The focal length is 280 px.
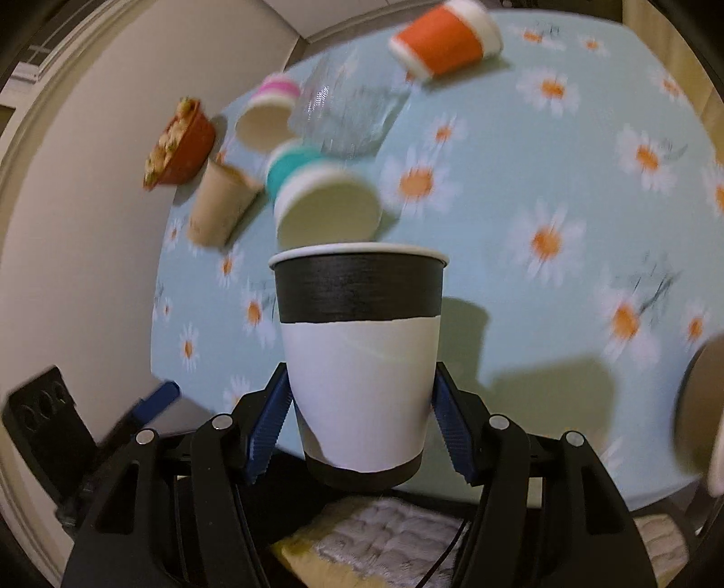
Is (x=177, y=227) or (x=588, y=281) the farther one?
(x=177, y=227)

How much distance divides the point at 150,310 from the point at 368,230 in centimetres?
70.5

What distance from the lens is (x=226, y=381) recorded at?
0.269m

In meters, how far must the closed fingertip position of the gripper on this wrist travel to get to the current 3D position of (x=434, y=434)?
0.080

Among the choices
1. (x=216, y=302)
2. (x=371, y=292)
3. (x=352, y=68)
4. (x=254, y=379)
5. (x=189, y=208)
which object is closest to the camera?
(x=371, y=292)

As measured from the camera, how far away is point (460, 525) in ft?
1.089

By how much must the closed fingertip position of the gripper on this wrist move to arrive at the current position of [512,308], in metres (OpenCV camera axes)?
(0.093, -0.032, 0.022)

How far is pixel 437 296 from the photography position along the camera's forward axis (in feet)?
0.317

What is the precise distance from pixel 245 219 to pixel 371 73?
7.94 inches

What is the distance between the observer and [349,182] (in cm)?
15.5

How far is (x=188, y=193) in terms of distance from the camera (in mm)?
385

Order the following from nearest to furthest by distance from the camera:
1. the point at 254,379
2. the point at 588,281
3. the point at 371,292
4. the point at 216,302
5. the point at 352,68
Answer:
the point at 371,292 → the point at 588,281 → the point at 352,68 → the point at 254,379 → the point at 216,302

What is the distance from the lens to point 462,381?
6.34 inches

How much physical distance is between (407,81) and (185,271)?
1.220 ft

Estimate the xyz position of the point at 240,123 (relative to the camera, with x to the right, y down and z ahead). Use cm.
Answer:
(-11.8, -17.8, 21.9)

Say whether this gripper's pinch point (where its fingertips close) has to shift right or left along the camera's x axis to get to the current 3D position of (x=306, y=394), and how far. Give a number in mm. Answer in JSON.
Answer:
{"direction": "left", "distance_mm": 19}

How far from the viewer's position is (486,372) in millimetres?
155

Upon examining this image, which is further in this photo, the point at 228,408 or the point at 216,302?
the point at 216,302

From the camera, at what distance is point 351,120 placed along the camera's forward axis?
0.184 meters

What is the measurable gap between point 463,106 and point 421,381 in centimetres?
21.9

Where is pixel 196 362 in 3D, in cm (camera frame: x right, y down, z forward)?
(-20.5, 7.9, 30.4)

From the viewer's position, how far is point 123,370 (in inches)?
20.51

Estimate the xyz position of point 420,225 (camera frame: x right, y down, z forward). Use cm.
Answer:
(4.4, -5.3, 18.8)

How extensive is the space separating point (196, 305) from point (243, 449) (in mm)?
310

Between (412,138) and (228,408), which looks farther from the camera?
(228,408)

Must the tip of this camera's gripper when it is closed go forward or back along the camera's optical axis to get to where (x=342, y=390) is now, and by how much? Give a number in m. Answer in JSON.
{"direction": "back", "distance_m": 0.045}

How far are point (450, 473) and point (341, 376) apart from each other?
0.441 feet
